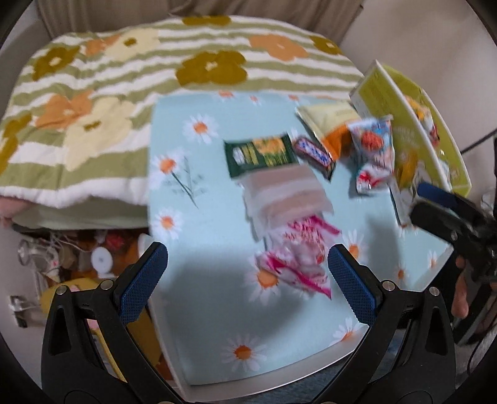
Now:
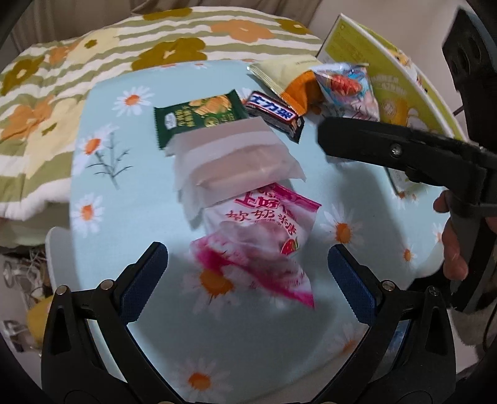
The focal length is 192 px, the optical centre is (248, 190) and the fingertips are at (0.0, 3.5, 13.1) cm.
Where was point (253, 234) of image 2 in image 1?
[300, 249]
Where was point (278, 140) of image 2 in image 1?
[319, 185]
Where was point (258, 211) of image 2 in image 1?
[303, 234]
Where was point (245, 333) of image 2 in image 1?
[281, 315]
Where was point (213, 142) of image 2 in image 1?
[277, 184]
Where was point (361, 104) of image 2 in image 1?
[381, 158]
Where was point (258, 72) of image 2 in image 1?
[305, 116]
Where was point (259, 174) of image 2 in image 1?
[305, 210]
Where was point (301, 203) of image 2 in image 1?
[328, 229]
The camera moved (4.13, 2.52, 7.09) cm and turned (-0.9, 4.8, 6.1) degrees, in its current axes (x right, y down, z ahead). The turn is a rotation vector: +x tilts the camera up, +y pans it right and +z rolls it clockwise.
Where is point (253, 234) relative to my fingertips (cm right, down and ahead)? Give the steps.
Match in image 1: (300, 249)
Lens distortion: too large to triangulate
Depth by eye ≈ 11.8 cm
Right of the camera = (x − centre x) × depth / focal length = (253 − 248) × 11.8 / 192 = 0.3 cm
Down from the camera = (y − centre y) × depth / focal length = (234 − 190) × 11.8 / 192 = 2.7 cm
From the fingertips = (right, down, depth) − fingertips = (0.3, 2.7, 11.8) − (0.0, 3.5, 13.1) = (0.3, -0.8, -1.3) cm
Between the fingers? maybe
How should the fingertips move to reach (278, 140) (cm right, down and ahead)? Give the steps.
Match in image 1: (319, 185)
Lens distortion: small
Without the rotation = (319, 185) rotated by (0.9, -4.8, -6.1) degrees = (300, 176)
Disparity in y = 176 − 140 = 36 px
Pixels from centre = 176 − 190 = -14 px
Depth = (focal length × move down − pixels from centre × move ahead) / disparity = (192 × 2.52 − (-14) × 7.09) / 36 = (483.84 − (-99.26)) / 36 = 583.1 / 36 = 16.2 cm
Right of the camera = (x − centre x) × depth / focal length = (278 − 248) × 16.2 / 192 = 2.5 cm
Down from the camera = (y − centre y) × depth / focal length = (140 − 190) × 16.2 / 192 = -4.2 cm
From the fingertips = (right, down, depth) − fingertips = (2.5, -4.2, 16.2) − (0.0, 3.5, 13.1) = (2.5, -7.7, 3.1) cm
Between the fingers? no
